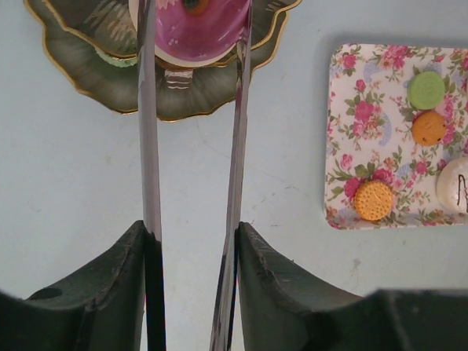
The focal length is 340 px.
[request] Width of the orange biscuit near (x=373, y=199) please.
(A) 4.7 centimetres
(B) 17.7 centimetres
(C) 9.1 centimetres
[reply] A
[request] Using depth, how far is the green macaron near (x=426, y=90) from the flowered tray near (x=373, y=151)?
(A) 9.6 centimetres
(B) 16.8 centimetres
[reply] A
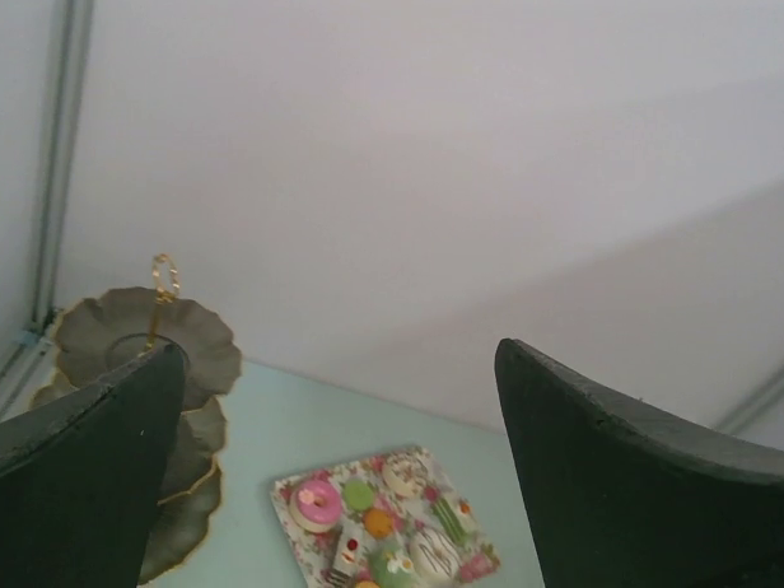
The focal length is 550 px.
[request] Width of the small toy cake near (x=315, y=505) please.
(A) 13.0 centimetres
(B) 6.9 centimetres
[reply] B
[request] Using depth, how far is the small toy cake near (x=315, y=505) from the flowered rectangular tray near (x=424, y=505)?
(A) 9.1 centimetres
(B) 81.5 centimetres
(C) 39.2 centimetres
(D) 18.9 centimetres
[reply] D
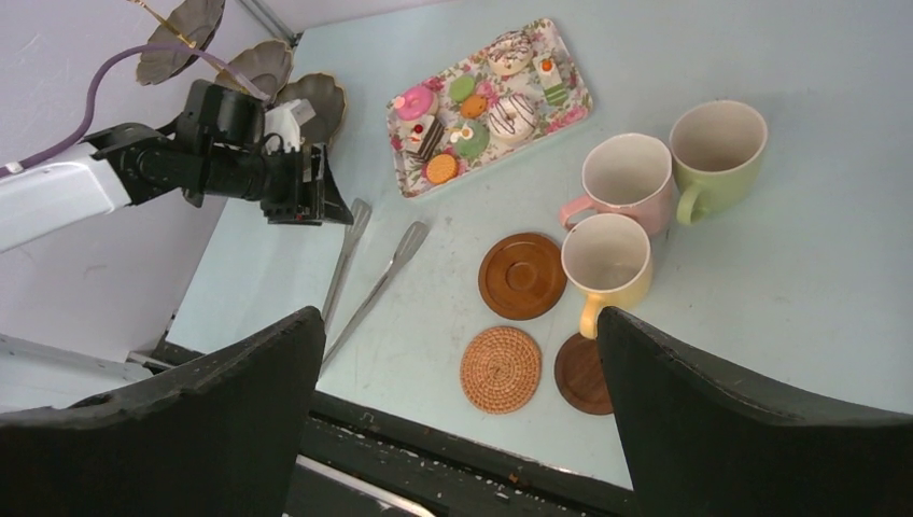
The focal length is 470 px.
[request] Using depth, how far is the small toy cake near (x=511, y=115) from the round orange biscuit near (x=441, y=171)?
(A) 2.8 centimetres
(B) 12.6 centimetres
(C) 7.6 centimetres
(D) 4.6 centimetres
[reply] B
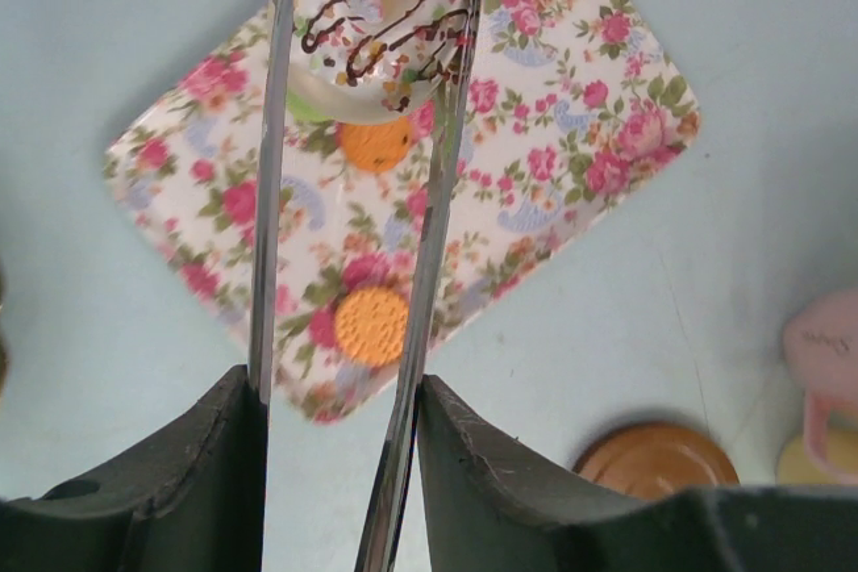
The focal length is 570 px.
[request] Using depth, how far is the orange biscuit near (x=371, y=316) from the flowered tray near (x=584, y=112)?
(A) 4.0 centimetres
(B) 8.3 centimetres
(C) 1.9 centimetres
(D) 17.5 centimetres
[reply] D
